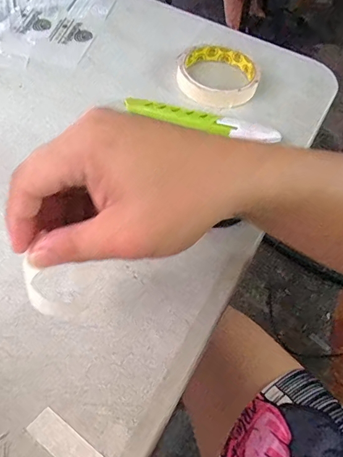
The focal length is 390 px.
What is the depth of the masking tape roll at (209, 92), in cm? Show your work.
Endpoints: (176, 76), (260, 76)
Real size ≈ 9.3 cm
Size in the image = 260 - 176 = 84 px
Depth = focal length × real size / size in the image = 390 × 9.3 / 84 = 43.2 cm
